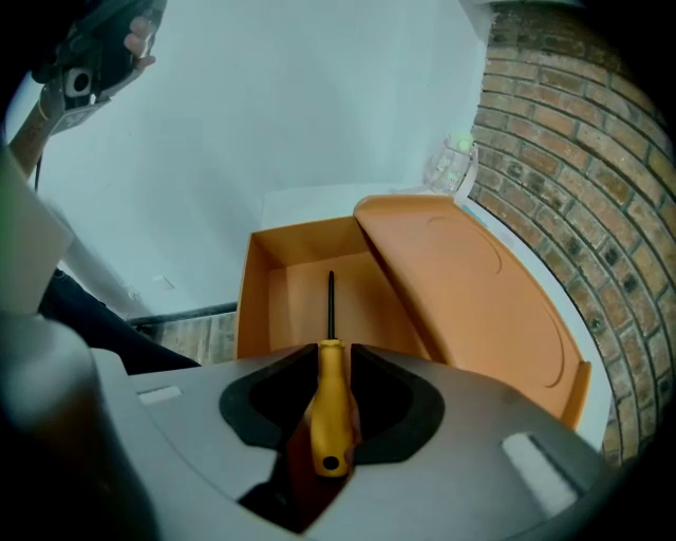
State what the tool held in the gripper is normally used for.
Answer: It is normally used for tightening or loosening screws.
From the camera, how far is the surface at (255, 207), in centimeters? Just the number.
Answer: 48.3
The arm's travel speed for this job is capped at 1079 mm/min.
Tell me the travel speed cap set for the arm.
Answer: 1079 mm/min
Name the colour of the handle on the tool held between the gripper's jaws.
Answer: The handle is yellow.
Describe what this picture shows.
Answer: A gripper holds a yellow-handled screwdriver in front of an open orange box, with a brick wall on the right and part of a person on the left.
